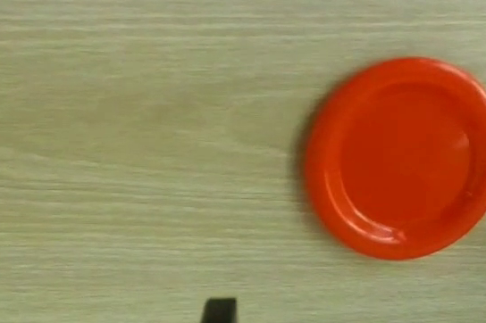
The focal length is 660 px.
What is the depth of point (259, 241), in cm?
45.0
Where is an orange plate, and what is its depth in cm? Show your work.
Pixel: (406, 154)
Edge pixels: (405, 58), (405, 259)
Span in pixels = 259 − 58 = 201 px
Actual span ≈ 13.6 cm
Depth = focal length × actual span / span in pixels = 660 × 13.6 / 201 = 44.7 cm
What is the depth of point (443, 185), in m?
0.450
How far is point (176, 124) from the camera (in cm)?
41.3
